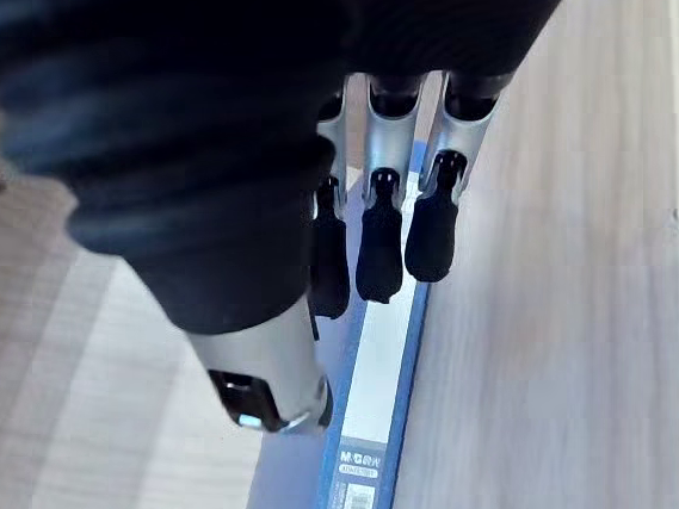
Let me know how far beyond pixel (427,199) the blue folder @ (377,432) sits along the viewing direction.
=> Something like 86 mm.
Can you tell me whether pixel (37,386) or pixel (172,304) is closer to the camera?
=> Pixel (172,304) is in front.
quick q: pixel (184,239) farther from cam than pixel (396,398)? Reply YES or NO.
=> NO
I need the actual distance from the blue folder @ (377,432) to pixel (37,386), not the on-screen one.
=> Close to 300 mm.
